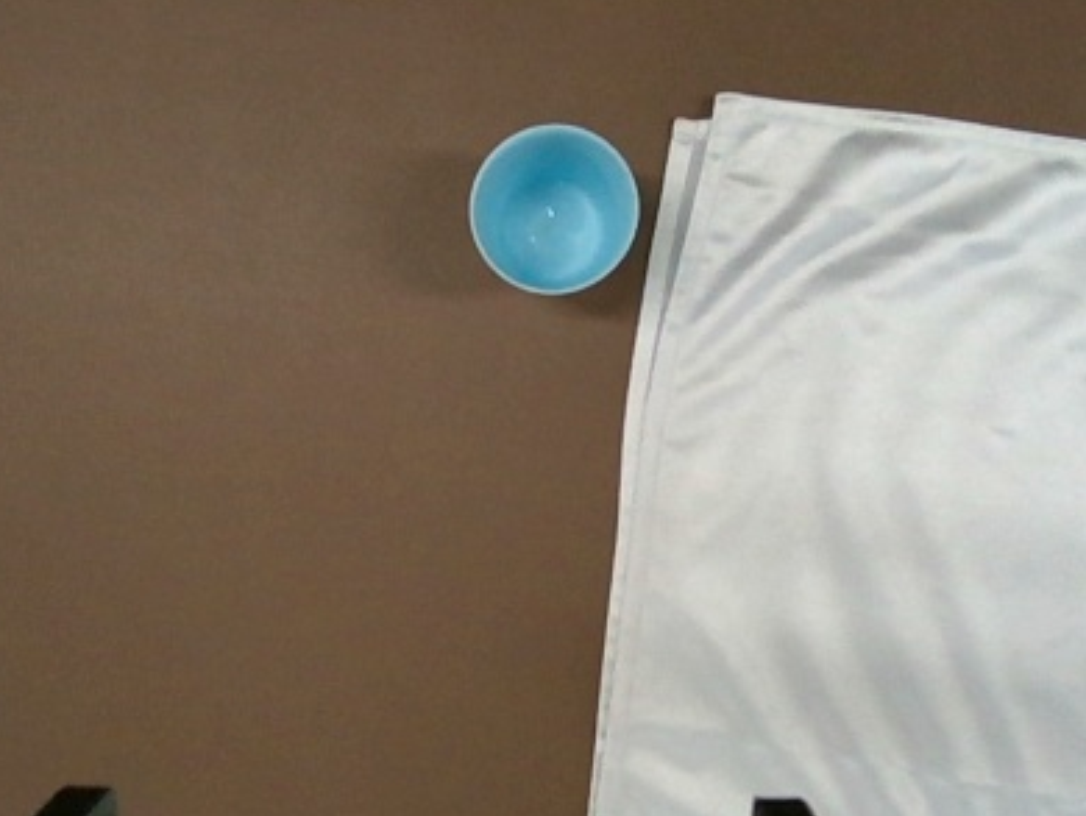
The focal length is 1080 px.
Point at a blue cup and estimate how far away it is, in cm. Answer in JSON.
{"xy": [555, 196], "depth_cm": 56.9}
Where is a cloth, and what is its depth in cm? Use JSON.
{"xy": [1001, 566], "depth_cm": 57.3}
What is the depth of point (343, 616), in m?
0.59
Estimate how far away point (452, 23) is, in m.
0.57
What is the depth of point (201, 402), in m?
0.58
